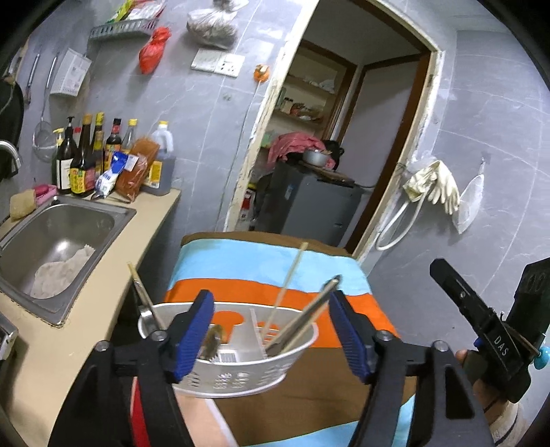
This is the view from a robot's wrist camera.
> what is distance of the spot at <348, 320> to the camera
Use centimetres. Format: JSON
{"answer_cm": 8.9}
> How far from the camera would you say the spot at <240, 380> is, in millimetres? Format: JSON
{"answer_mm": 192}
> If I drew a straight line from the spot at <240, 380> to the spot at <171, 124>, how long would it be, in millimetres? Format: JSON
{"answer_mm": 768}
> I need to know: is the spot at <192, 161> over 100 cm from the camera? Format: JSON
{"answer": false}
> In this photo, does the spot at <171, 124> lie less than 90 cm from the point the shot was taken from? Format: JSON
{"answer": true}
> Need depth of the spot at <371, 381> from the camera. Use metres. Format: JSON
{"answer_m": 0.061}
